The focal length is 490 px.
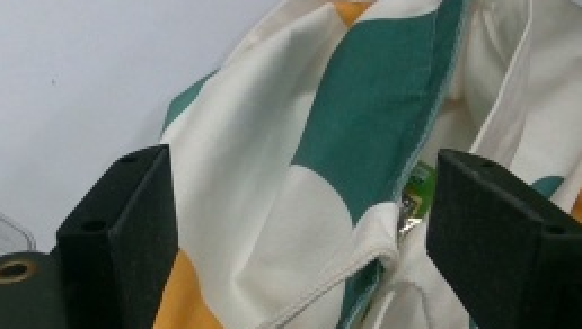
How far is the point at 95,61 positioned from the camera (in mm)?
332

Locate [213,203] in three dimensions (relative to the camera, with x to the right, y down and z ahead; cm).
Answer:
(-3.9, 2.0, 24.1)

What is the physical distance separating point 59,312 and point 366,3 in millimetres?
284

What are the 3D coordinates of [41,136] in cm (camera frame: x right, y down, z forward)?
(-15.3, -1.7, 29.4)

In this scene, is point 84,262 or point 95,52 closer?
point 84,262

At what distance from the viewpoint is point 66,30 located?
1.129ft

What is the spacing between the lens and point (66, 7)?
356 millimetres

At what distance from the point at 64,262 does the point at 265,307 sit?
0.560 feet

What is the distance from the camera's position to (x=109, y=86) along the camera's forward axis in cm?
32.3

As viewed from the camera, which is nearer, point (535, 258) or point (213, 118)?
point (535, 258)

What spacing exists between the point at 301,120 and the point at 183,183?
0.090 meters

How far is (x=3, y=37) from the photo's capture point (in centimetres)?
33.3

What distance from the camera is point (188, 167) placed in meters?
0.234

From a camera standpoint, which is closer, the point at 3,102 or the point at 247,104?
the point at 247,104

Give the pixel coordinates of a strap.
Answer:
(289, 307)

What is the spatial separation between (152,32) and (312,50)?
0.428 ft

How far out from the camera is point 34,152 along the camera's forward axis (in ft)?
0.945

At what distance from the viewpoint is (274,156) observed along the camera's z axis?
27.6cm
